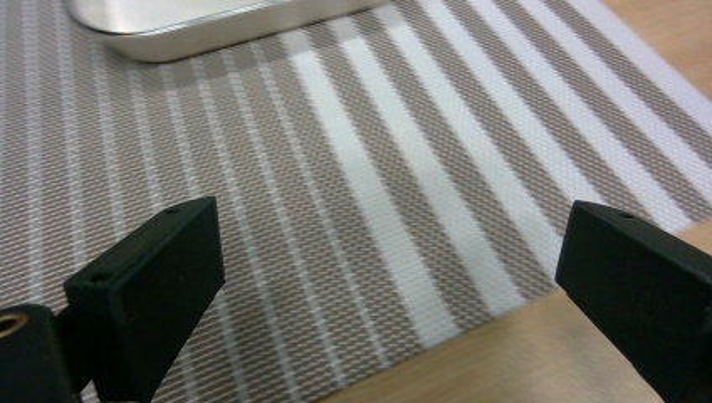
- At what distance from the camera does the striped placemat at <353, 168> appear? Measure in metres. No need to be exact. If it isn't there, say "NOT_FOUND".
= 0.13
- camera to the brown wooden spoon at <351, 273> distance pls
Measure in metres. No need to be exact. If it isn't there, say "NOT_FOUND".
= NOT_FOUND
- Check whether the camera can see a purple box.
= Nope.
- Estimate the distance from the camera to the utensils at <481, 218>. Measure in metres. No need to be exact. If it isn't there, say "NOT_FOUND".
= NOT_FOUND
